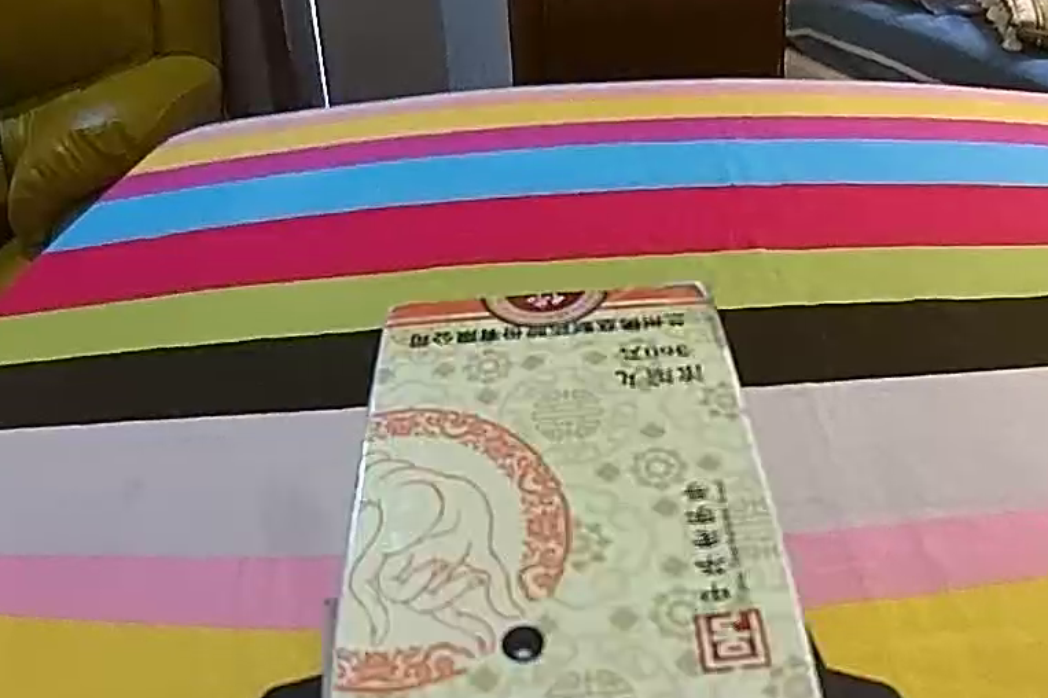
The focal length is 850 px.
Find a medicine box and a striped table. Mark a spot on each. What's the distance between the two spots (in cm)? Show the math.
Medicine box: pixel (570, 598), depth ≈ 8.7 cm
Striped table: pixel (860, 215), depth ≈ 34.4 cm
Gap across the image ≈ 15.7 cm
Depth gap = 34.4 − 8.7 = 25.7 cm
Distance = √(gap across the image² + depth gap²) = √(15.7² + 25.7²) = 30.1 cm
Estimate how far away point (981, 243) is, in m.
0.32
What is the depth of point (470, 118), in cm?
47.0
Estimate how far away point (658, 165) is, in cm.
39.2
